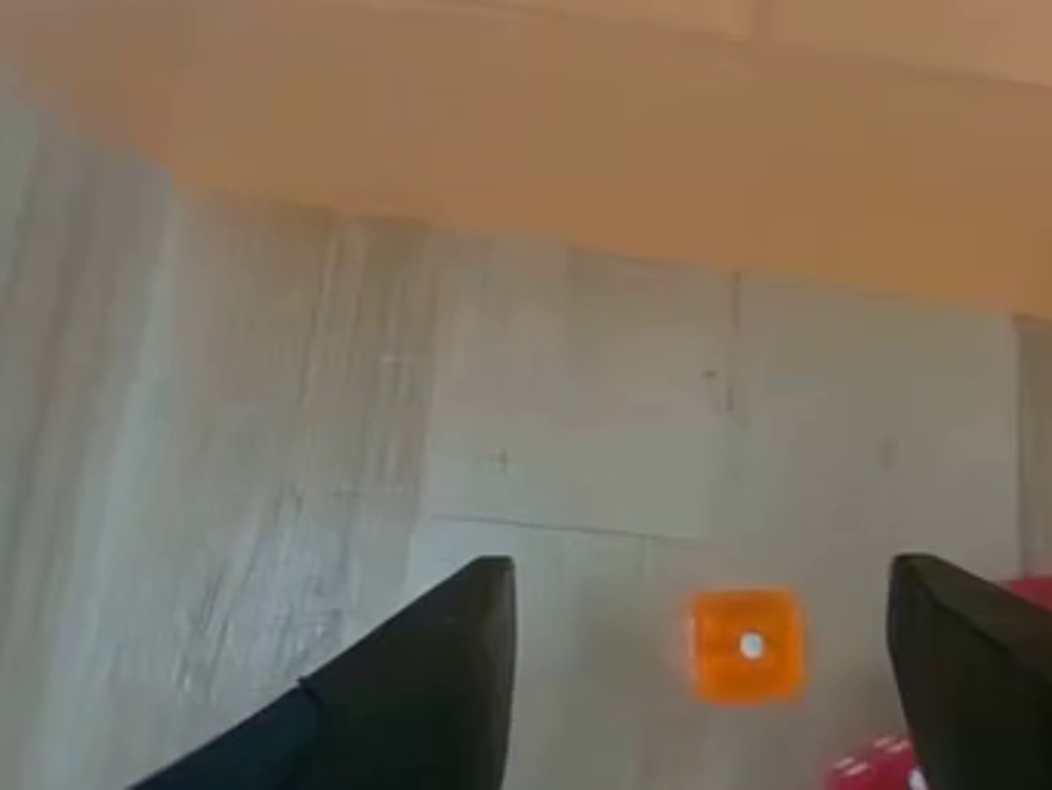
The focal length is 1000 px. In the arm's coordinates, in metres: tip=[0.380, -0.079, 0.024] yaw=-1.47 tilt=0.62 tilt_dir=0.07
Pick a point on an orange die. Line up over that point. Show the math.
Orange die: pixel (745, 646)
Spot straight below the gripper: (698, 597)
Error right in the image ≈ 0.005 m
Error up in the image ≈ -0.007 m
Image right, in the arm's axes = (cos(yaw), sin(yaw)) = (cos(-1.47), sin(-1.47)) = (0.101, -0.995)
Image up, in the arm's axes = (-sin(yaw), cos(yaw)) = (0.995, 0.101)
Move = error right · image right + error up · image up = 0.005 · (0.101, -0.995) + (-0.007) · (0.995, 0.101) = (-0.006, -0.006) m
New position = tip + move = (0.380, -0.079) + (-0.006, -0.006) = (0.374, -0.085) m
Length of the move = √((-0.006)² + (-0.006)²) = 0.008 m
Lined up to begin with (within 0.02 m)? 0.008 < 0.02, so yes
